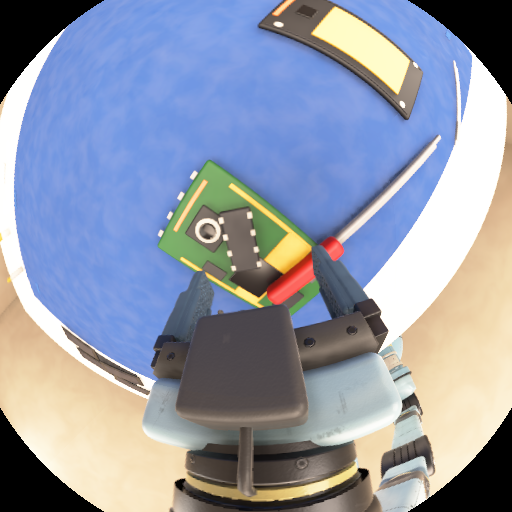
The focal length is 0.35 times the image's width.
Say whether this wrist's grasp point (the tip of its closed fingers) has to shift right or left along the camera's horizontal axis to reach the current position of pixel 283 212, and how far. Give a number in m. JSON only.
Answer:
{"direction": "right", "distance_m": 0.033}

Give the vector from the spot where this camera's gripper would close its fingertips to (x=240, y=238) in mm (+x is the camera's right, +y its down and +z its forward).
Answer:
(-23, -37, 72)

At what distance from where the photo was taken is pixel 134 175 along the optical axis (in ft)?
0.65

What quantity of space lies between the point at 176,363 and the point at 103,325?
0.53m

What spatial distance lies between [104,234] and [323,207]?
0.36m

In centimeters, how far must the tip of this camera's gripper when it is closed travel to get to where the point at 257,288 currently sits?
12.2

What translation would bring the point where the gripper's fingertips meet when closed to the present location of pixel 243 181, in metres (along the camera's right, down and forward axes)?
(-0.019, -0.107, 0.054)

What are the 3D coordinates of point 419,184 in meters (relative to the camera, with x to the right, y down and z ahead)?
(0.284, -0.124, 0.201)

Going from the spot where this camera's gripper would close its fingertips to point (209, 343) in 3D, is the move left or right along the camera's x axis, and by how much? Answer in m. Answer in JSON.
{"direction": "left", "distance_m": 0.016}

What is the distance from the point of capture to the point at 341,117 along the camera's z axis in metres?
0.17

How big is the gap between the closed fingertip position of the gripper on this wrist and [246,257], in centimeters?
8.8

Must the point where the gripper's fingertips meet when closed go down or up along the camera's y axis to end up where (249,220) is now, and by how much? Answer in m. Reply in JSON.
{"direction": "up", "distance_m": 0.058}

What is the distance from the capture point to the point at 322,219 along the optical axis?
0.775ft

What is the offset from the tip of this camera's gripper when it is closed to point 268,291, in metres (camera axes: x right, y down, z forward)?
(0.015, 0.038, 0.099)

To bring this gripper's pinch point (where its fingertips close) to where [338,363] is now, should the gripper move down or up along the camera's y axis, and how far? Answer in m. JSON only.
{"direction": "down", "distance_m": 0.024}

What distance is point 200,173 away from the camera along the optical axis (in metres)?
0.20

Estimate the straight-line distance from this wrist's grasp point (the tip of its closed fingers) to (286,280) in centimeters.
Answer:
9.6

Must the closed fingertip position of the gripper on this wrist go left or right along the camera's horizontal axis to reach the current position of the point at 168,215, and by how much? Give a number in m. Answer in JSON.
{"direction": "left", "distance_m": 0.121}

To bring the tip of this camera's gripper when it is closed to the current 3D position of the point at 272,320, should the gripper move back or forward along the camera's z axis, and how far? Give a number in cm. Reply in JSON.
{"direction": "back", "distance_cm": 10.9}

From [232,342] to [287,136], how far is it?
8.84 inches
